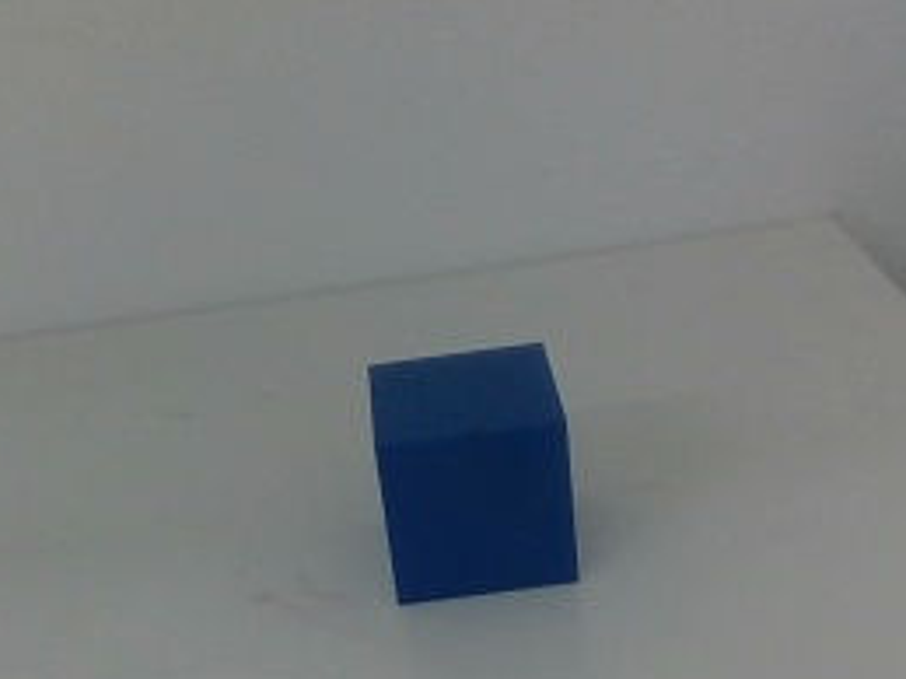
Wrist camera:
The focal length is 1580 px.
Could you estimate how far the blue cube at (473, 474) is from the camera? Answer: 41.3 centimetres
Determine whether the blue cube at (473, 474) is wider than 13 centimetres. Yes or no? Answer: no
